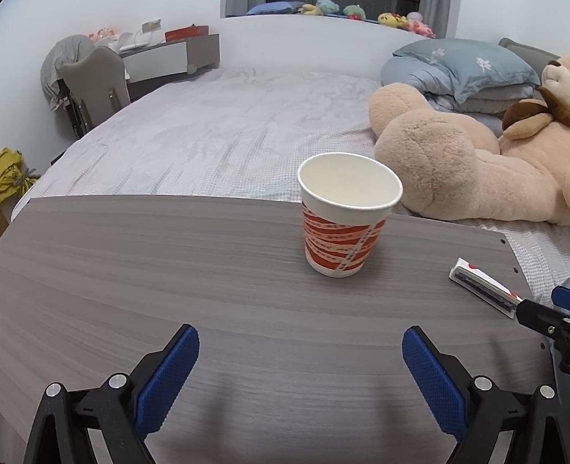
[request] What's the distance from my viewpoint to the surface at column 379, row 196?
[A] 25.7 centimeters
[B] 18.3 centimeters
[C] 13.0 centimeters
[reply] B
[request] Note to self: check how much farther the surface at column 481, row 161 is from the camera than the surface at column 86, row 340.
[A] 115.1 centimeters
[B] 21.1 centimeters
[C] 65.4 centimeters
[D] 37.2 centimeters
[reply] B
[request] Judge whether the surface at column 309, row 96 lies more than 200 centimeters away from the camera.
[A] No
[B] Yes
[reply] A
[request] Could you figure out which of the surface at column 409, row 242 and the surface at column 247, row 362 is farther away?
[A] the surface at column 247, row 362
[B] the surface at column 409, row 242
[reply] B
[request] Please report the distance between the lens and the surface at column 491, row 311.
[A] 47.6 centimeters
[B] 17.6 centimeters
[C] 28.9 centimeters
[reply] B
